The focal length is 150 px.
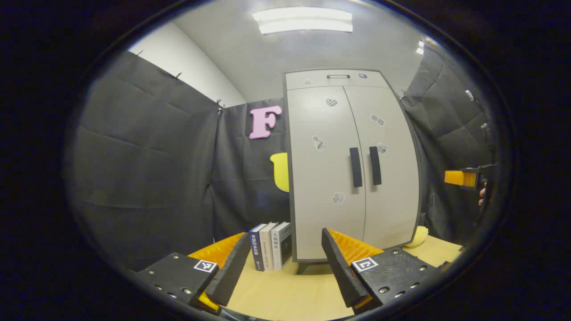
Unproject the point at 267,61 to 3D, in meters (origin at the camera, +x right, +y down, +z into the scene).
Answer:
(-0.267, -1.802, 1.704)

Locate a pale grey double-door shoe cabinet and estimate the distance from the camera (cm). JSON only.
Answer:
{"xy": [352, 165], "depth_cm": 42.9}

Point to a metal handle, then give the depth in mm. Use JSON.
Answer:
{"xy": [337, 76], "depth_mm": 534}

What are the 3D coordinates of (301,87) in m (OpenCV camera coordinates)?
(0.075, -0.391, 0.566)

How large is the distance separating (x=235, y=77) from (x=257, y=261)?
281.4cm

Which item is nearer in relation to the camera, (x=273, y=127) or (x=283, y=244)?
(x=283, y=244)

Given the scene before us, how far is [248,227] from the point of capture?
1.044 meters

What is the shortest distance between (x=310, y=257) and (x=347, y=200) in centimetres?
30.0

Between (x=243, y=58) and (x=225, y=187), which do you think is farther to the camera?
(x=243, y=58)

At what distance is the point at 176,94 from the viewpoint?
2.211 feet

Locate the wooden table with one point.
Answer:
(285, 298)

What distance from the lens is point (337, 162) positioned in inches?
18.65

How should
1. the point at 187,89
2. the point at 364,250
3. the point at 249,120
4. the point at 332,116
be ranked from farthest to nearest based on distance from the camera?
the point at 249,120 > the point at 187,89 > the point at 332,116 > the point at 364,250

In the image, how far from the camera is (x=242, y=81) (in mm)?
2145

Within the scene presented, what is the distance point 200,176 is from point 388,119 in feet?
3.930

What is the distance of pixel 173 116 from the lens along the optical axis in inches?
27.02

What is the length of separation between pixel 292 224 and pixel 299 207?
80mm

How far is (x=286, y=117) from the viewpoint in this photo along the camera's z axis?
54.9cm

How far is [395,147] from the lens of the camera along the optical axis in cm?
42.5

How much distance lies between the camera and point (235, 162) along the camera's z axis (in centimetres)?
111.3
